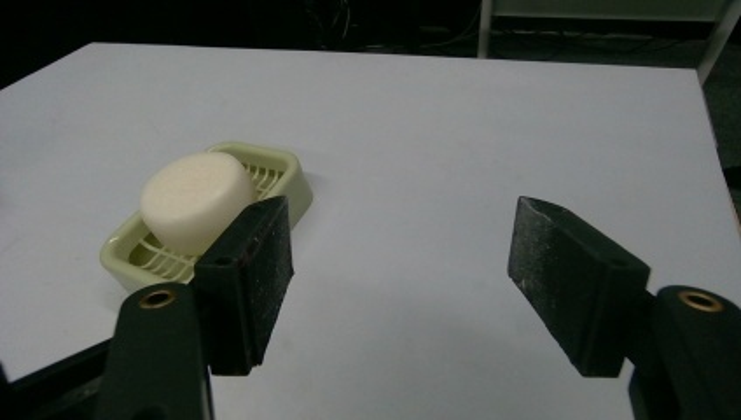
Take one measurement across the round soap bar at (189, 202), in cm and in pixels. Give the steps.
Actual size ≈ 6.4 cm
Edge pixels: (156, 237), (235, 157)
Apparent size = √((235 − 156)² + (237 − 157)²) = 112 px
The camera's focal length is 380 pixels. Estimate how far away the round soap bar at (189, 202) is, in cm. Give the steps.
Distance = focal length × actual size ÷ apparent size = 380 × 6.4 ÷ 112 = 21.7 cm
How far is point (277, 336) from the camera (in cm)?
20.6
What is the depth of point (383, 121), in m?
0.33
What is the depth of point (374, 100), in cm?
35.5
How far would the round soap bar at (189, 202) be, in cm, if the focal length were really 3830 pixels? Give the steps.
Distance = focal length × actual size ÷ apparent size = 3830 × 6.4 ÷ 112 = 218.9 cm
